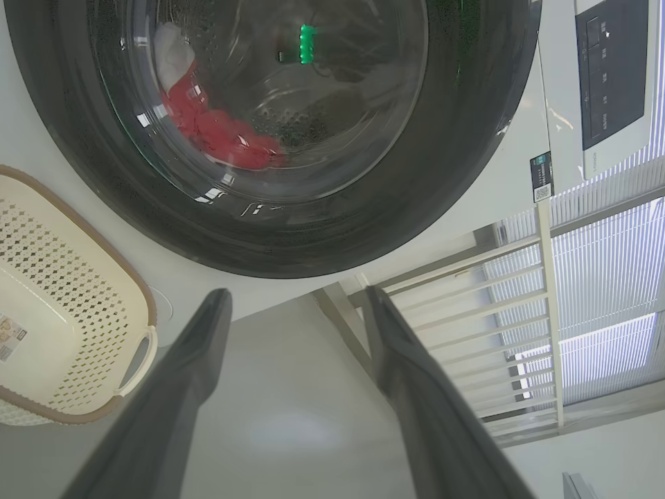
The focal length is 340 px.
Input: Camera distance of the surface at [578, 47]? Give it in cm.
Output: 37.8 cm.
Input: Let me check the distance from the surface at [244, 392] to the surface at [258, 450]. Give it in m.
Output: 0.146 m.
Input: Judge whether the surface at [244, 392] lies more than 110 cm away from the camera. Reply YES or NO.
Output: NO.
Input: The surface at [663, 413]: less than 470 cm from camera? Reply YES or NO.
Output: YES.
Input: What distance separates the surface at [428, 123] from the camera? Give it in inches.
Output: 14.9 in.
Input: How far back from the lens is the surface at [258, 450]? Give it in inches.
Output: 32.0 in.
